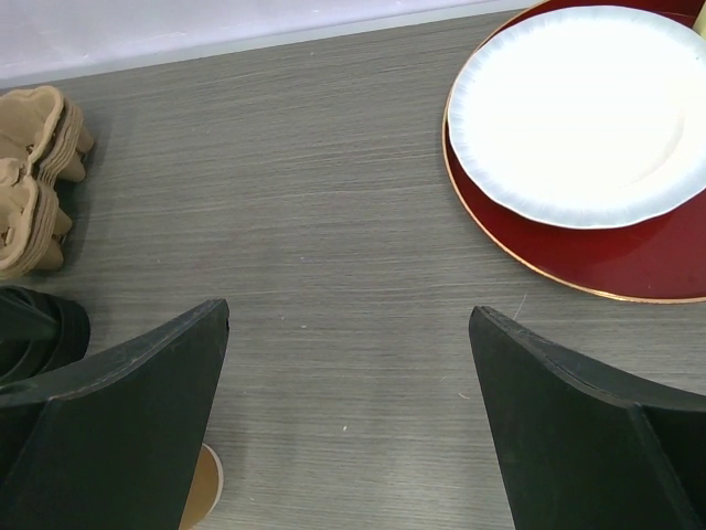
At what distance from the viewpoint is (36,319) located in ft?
0.922

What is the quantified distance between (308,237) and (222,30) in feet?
1.046

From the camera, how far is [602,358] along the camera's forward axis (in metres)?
0.313

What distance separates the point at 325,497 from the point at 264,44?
18.91 inches

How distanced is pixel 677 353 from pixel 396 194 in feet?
0.812

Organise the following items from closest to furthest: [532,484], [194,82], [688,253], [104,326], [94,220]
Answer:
[532,484] < [688,253] < [104,326] < [94,220] < [194,82]

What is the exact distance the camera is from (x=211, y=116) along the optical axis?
484 mm

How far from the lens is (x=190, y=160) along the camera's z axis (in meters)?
0.469

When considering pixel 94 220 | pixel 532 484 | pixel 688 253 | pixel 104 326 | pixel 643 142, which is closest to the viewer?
pixel 532 484

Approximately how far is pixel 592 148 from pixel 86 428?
385mm

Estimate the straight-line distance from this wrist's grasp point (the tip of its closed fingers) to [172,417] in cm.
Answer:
6.4

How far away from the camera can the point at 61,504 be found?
2.76 inches

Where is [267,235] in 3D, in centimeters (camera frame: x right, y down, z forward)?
(-8.3, -2.7, 41.4)

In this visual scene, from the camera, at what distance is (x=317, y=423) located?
0.344 metres

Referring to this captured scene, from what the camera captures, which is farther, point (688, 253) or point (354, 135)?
point (354, 135)

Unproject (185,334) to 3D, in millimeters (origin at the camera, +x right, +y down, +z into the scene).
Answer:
(-45, 18, 114)

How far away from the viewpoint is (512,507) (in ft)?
0.361

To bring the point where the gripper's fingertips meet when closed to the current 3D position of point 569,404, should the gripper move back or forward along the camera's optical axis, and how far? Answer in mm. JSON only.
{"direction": "back", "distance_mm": 69}

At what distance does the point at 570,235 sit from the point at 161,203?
396 millimetres

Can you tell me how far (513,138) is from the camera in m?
0.364

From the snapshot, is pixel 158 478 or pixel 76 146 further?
pixel 76 146

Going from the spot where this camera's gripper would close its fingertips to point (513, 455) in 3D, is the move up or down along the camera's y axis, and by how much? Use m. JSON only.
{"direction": "down", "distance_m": 0.030}

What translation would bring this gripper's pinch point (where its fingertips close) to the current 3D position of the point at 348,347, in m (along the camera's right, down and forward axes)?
(-0.003, 0.051, 0.210)

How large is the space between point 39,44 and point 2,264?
0.360 metres

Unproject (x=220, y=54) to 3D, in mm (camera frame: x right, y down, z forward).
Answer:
(-163, -254, 518)

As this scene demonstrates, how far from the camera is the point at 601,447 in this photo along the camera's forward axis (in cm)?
7.0

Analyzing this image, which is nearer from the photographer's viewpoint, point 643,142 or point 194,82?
point 643,142
